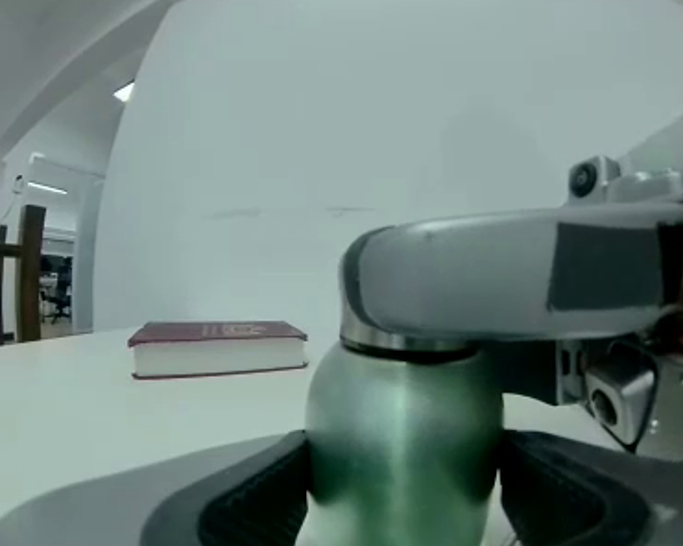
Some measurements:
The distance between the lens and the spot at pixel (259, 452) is 6.9 cm.
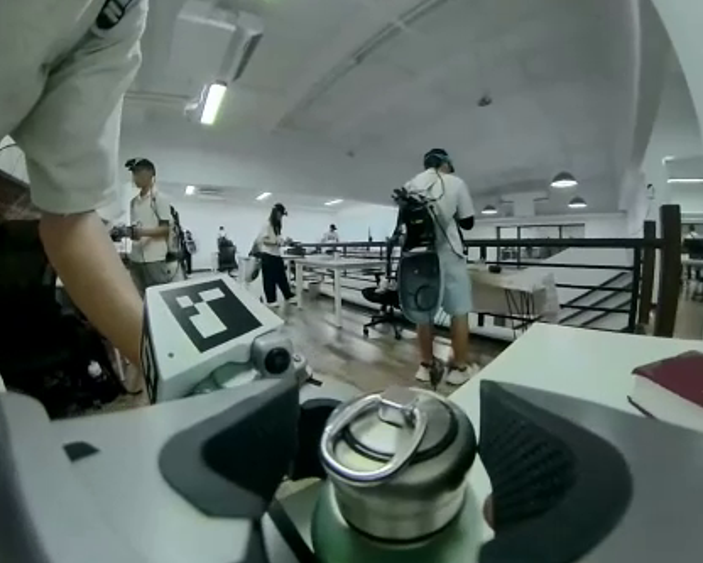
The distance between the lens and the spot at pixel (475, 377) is 34.7 cm.
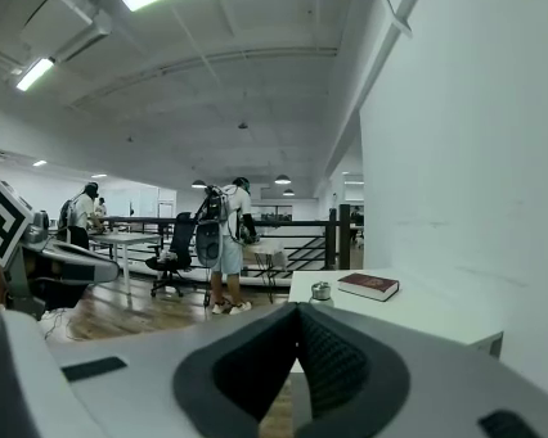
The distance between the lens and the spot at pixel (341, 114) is 221.0 cm.
